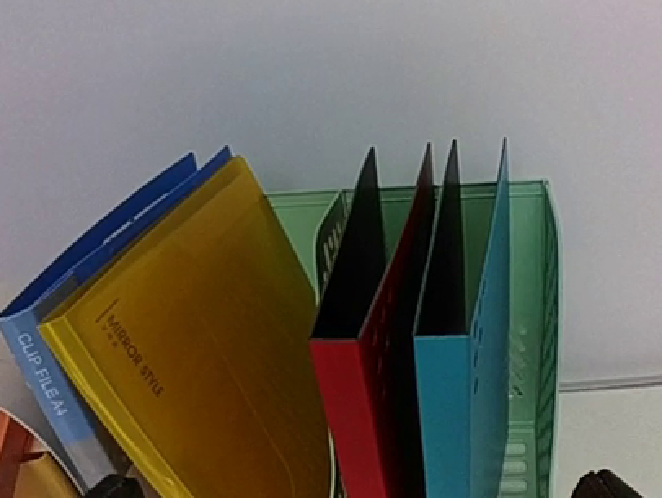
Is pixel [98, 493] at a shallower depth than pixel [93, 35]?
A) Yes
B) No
A) Yes
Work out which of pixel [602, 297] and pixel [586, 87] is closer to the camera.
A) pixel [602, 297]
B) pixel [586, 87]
B) pixel [586, 87]
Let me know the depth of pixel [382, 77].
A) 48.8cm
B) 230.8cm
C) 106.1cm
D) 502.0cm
A) 48.8cm
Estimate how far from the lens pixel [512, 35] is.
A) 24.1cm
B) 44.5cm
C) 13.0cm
B) 44.5cm
